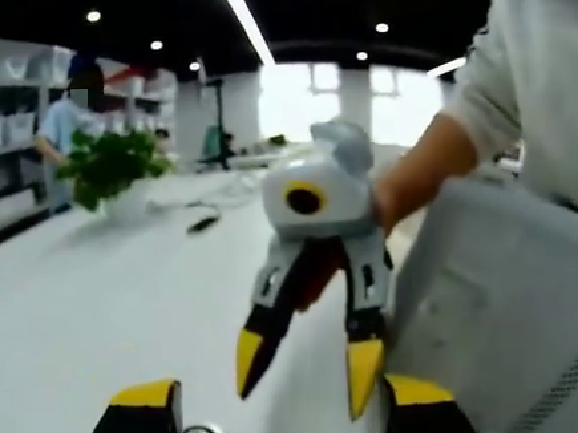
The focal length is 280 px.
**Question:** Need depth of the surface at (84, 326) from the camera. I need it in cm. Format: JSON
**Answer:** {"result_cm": 28.1}

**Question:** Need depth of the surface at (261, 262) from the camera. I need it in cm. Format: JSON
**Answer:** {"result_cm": 47.3}

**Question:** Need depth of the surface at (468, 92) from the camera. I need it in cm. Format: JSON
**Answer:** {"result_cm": 28.5}

